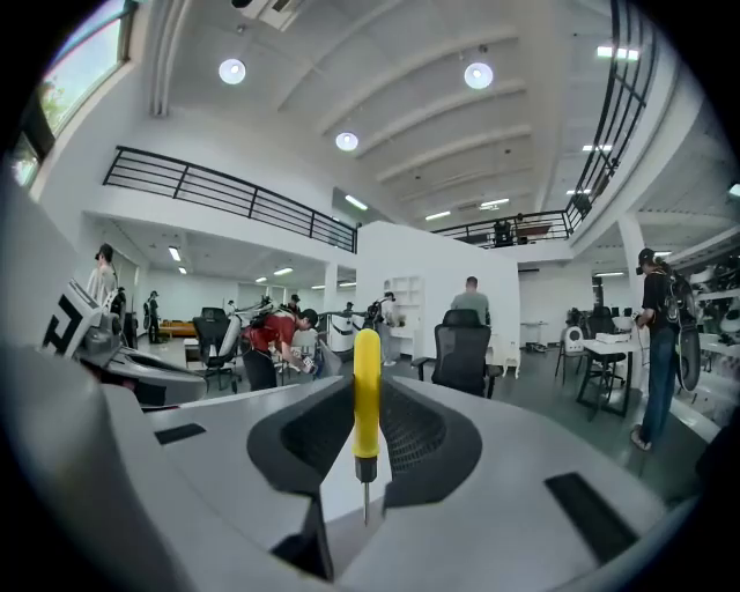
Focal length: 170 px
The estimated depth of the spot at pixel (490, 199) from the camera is 17.1 ft.
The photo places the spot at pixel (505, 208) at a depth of 17.5 ft.
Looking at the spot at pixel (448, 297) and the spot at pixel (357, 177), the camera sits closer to the spot at pixel (448, 297).
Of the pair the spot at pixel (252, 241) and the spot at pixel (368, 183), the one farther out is the spot at pixel (368, 183).
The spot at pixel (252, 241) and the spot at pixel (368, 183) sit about 13.9 ft from each other.
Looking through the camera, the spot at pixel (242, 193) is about 8.8 ft away.
